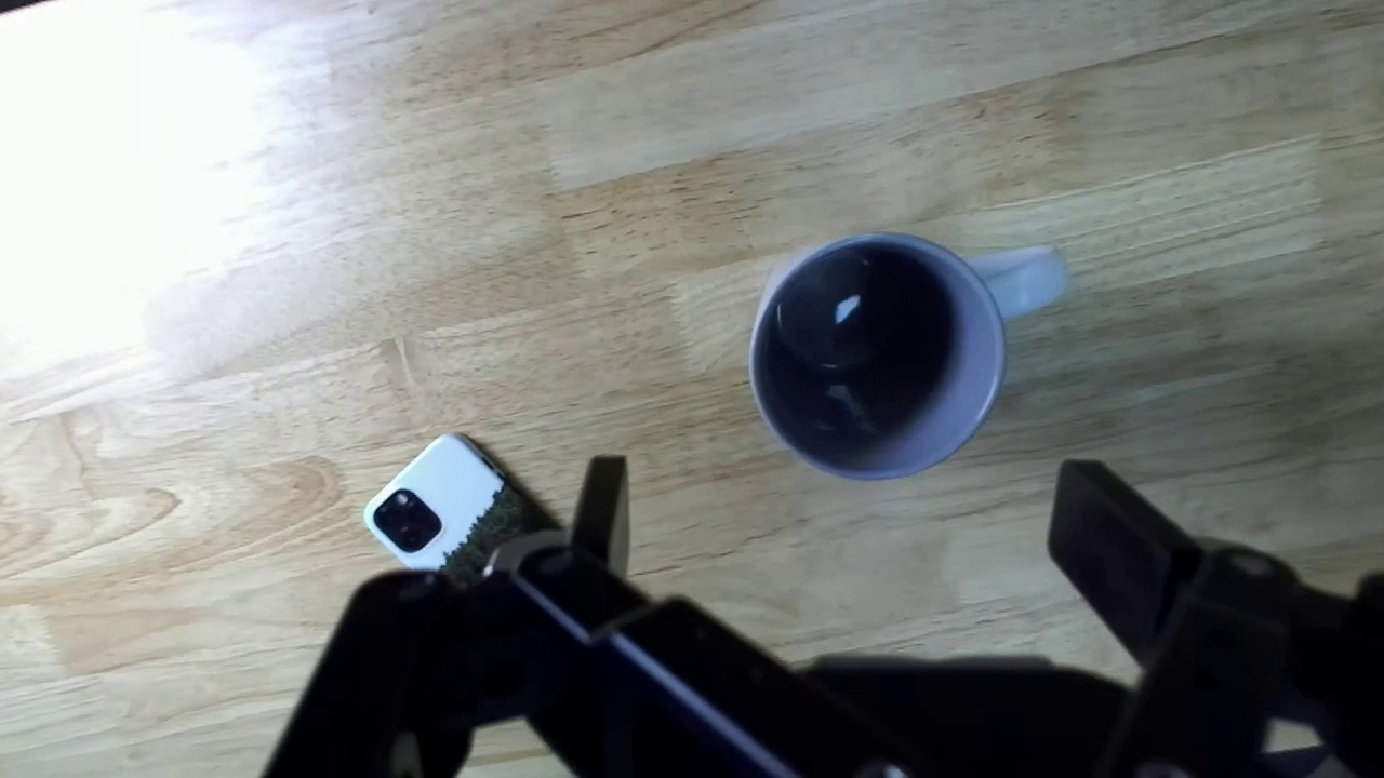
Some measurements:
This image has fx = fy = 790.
Q1. I'd like to know the width of the phone.
(a) 4.7 cm
(b) 3.3 cm
A1. (a) 4.7 cm

Q2. How far is it from the cup at column 877, row 341 over to the phone at column 435, row 500?
(a) 24.0 cm
(b) 11.8 cm
A2. (a) 24.0 cm

Q3. What's the distance to the phone from the camera position?
(a) 5.3 cm
(b) 10.5 cm
(c) 41.5 cm
(d) 20.8 cm
A3. (c) 41.5 cm

